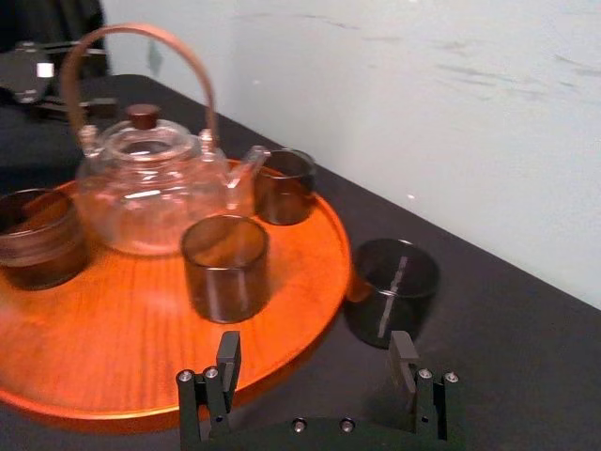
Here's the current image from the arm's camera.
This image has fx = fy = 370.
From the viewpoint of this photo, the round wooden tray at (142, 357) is 26.0 centimeters away.
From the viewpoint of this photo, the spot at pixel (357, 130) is 47.1 centimeters away.
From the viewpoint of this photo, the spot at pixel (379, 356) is 27.9 centimeters away.
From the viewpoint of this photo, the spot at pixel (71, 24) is 89.6 centimeters away.
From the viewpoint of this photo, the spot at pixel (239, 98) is 62.8 centimeters away.
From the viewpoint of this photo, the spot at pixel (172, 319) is 28.9 centimeters away.
